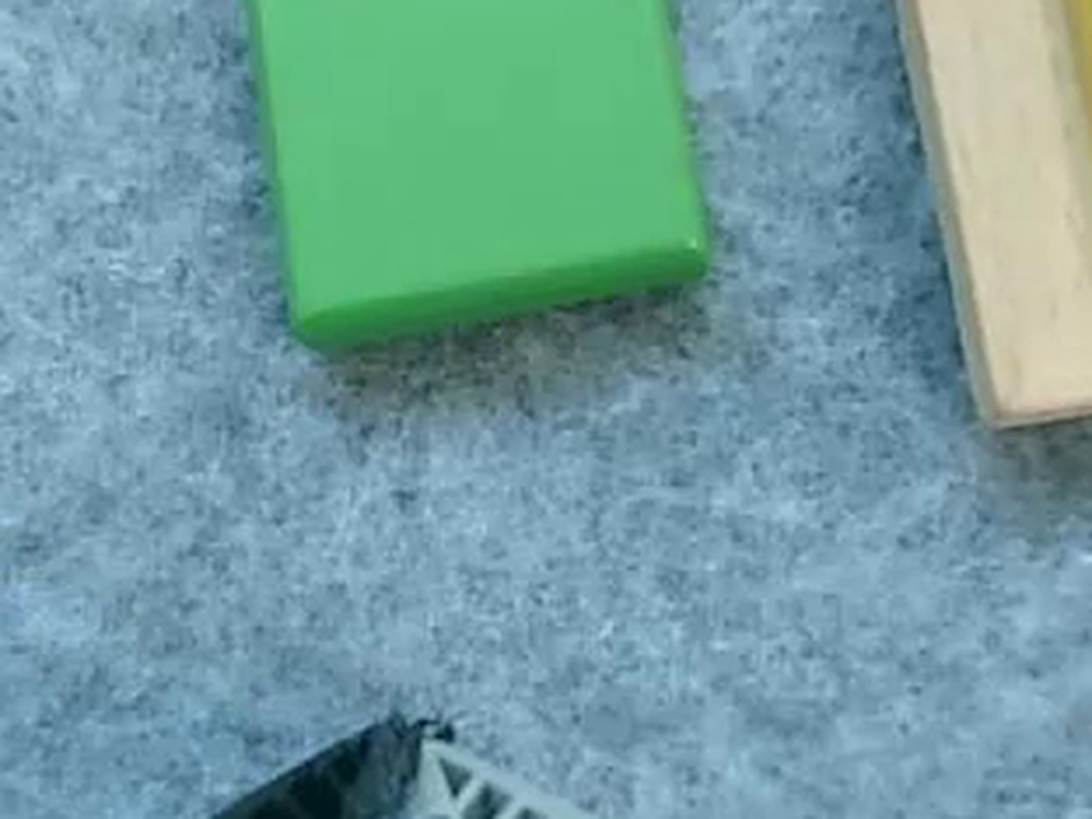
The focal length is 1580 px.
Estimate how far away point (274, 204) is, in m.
0.131
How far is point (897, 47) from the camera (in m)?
0.134
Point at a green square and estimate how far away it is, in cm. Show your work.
Pixel: (474, 103)
Endpoints: (268, 141), (675, 71)
Size in pixels = sqrt((675 - 268)^2 + (141 - 71)^2) = 413 px
Actual size ≈ 3.4 cm
Depth = focal length * actual size / size in pixels = 1580 * 3.4 / 413 = 13.0 cm
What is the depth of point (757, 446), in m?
0.132
